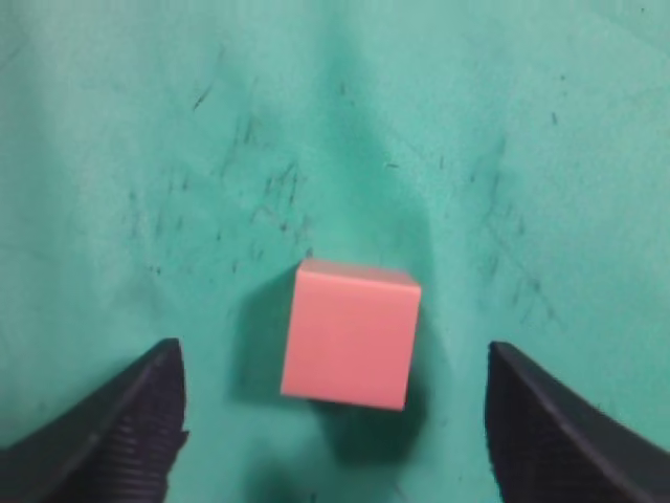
Depth reading at the point at <117, 192>? Answer: 0.150 metres.
please estimate depth for the point at <471, 441> Answer: 0.154 metres.
So how far away from us is the cube block located at <351, 335> in this picture? Answer: 0.123 metres.
So how far away from us is the point at <306, 92> in this picture? Answer: 0.151 metres.
How far do you reckon the point at <306, 92> is from the cube block located at <351, 335>? Answer: 0.073 metres.
How far from the camera would you say the point at <276, 178> is? Answer: 0.151 metres.
Depth to the point at <272, 200>, please. Answer: 0.151 metres.
